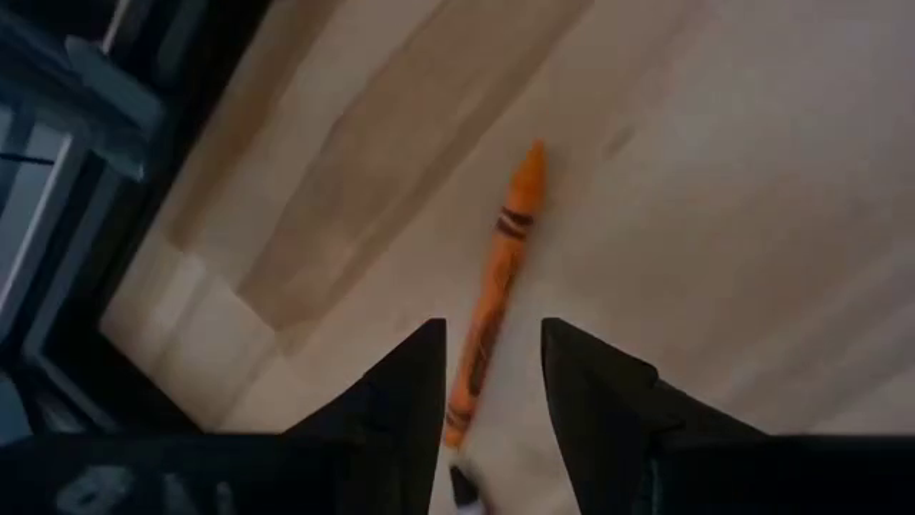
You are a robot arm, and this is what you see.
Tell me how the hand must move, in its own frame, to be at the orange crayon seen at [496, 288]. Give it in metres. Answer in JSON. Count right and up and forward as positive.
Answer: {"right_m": 0.000, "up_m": 0.006, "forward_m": 0.018}
